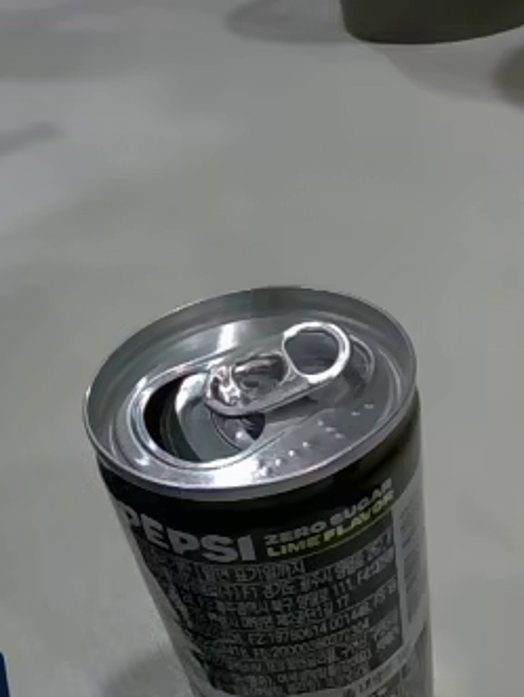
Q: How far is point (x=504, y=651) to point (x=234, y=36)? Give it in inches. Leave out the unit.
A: 24.1
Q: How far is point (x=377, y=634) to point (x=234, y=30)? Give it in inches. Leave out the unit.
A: 26.1
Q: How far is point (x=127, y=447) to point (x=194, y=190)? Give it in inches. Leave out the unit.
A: 13.8
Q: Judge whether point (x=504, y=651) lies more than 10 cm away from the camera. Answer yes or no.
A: yes
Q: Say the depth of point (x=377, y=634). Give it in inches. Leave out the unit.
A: 5.2
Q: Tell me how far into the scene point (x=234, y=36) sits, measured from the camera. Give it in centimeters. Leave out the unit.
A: 70.4
